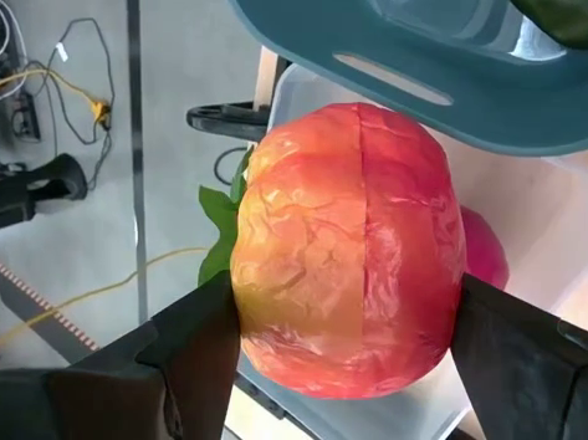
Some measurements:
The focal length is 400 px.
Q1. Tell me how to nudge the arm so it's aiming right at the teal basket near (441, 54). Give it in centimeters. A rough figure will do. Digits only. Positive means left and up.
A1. (-5, +6)

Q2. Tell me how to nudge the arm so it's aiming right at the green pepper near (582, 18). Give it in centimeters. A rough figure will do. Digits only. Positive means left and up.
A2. (-8, +7)

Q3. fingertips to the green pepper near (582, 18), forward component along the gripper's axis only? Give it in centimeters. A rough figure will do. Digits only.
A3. 5

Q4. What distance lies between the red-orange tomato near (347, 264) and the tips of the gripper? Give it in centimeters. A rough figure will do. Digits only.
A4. 3

